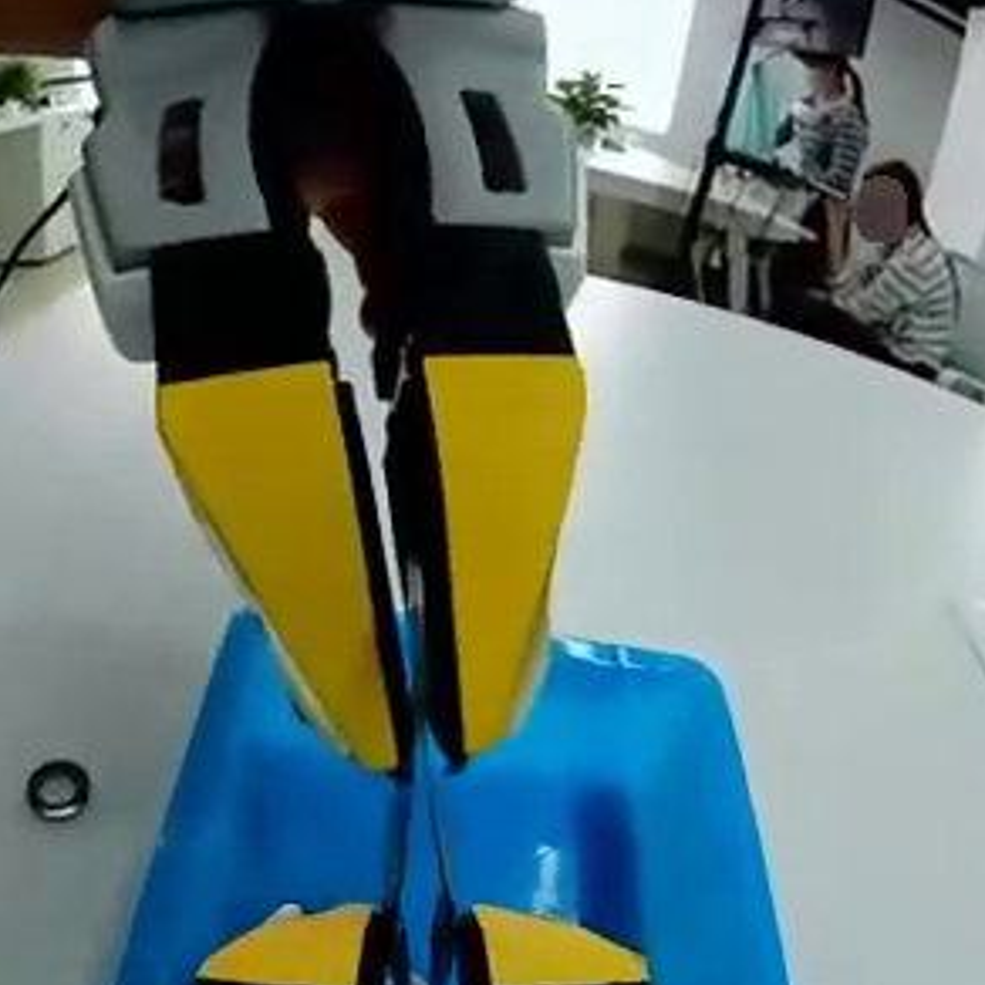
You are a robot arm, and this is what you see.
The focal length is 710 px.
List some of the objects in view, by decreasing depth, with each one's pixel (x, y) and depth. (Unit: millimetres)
- green potted plant: [592, 102]; 2366 mm
- metal ring: [59, 791]; 174 mm

